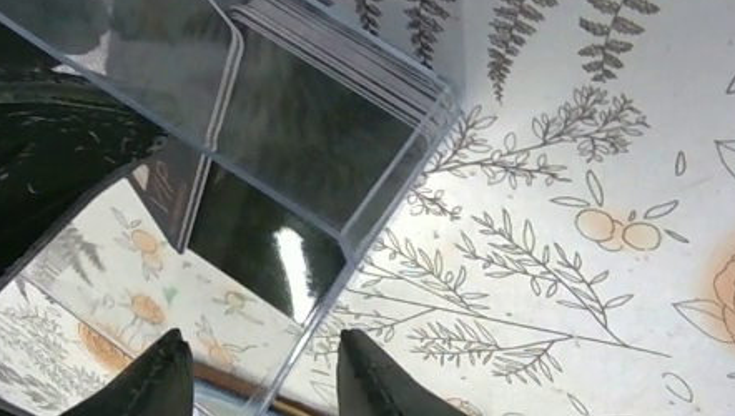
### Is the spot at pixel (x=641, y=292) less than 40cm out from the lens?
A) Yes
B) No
A

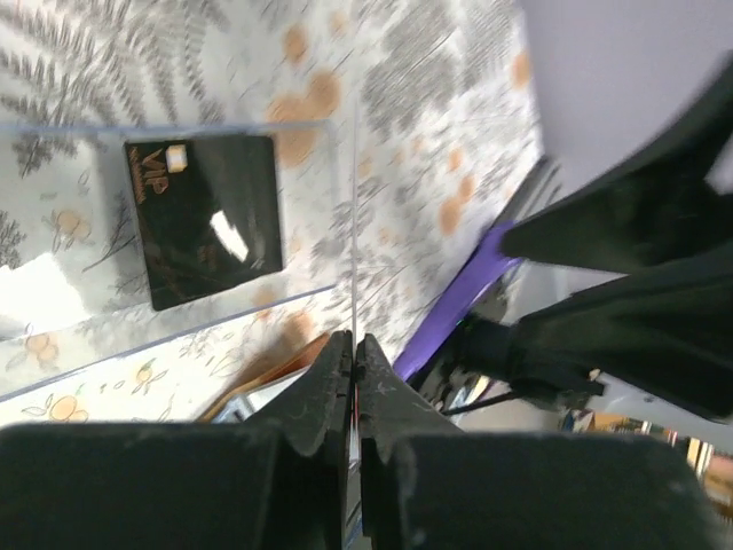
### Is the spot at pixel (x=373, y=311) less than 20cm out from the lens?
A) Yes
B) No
B

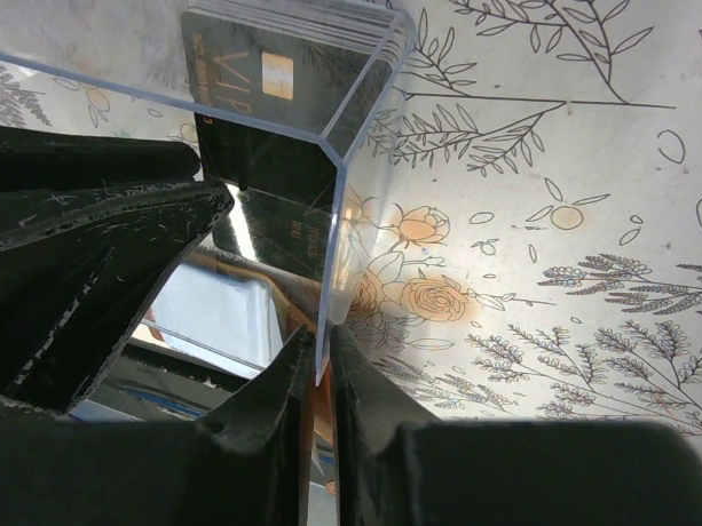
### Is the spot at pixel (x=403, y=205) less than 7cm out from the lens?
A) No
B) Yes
A

